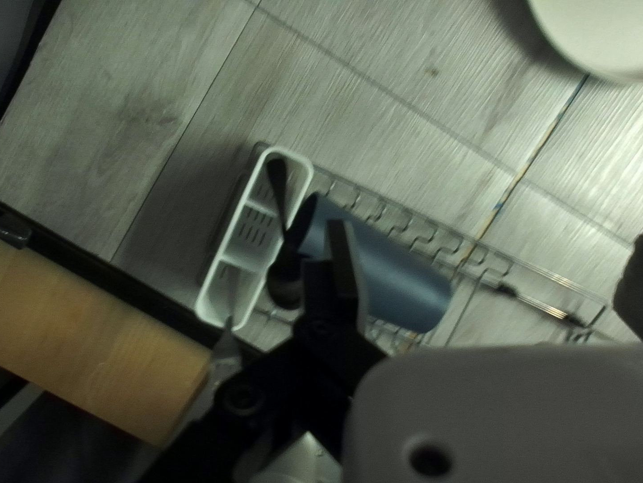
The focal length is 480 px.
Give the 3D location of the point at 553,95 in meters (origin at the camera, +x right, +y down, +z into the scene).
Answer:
(0.231, -0.146, 0.497)

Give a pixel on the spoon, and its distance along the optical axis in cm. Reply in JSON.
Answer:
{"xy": [283, 283], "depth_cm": 34.1}

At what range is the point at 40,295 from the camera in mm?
492

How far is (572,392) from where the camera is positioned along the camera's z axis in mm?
76

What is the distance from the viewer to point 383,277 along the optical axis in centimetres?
41.8

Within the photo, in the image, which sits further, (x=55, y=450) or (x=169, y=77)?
(x=55, y=450)

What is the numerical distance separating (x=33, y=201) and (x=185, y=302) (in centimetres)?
18.6

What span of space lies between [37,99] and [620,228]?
610mm

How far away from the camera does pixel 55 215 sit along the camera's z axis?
0.479 meters

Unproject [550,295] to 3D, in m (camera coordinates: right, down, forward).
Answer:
(0.243, 0.057, 0.530)

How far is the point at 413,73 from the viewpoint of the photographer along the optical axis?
0.483 meters

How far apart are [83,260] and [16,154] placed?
12.5cm

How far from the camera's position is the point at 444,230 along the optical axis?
509mm

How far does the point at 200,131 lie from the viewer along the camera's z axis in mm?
476

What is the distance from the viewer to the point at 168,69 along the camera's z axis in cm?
46.5

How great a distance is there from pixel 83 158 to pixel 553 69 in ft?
1.571

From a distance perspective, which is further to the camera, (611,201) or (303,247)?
(611,201)

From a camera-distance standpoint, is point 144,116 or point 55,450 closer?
point 144,116

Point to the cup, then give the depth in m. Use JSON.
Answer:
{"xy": [397, 273], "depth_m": 0.422}
